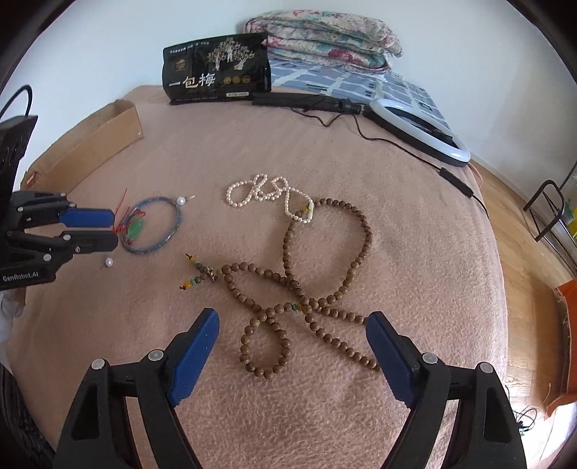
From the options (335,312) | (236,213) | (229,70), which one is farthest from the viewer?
(229,70)

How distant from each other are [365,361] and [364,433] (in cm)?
5.6

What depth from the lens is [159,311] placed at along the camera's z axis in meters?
0.15

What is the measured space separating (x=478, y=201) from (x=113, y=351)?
506 mm

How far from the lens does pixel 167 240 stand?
18.0 cm

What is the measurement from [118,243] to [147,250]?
44 millimetres

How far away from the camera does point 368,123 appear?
0.35 m

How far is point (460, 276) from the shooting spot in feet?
0.60

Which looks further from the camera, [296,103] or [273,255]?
[296,103]

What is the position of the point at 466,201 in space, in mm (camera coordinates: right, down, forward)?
(271, -75, 256)

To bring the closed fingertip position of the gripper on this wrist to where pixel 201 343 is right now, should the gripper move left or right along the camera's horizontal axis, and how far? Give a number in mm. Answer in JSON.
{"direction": "left", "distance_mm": 38}

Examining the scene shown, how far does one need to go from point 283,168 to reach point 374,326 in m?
0.20

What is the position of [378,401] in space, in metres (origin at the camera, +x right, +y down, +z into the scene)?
(0.063, 0.107, 0.122)

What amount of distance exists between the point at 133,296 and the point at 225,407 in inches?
4.54

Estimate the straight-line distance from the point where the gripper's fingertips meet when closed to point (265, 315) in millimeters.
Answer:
25

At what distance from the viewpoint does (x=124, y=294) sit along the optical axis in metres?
0.15

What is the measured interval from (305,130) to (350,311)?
0.28 m

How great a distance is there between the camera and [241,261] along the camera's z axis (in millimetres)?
175

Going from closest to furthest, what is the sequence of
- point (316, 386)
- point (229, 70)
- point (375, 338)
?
point (375, 338) < point (316, 386) < point (229, 70)

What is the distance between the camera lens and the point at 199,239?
0.18 meters

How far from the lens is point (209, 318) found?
95 mm

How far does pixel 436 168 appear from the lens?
29.5 centimetres

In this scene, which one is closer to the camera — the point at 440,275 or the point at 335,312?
the point at 335,312

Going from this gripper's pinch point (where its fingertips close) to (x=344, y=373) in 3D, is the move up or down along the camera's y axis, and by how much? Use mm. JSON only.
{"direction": "down", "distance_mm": 49}

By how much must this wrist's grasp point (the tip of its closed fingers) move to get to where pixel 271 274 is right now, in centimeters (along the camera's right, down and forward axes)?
(-1.6, -1.8, 3.9)

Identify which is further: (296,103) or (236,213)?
(296,103)

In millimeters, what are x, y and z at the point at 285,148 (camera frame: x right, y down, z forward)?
(-6, -135, 271)
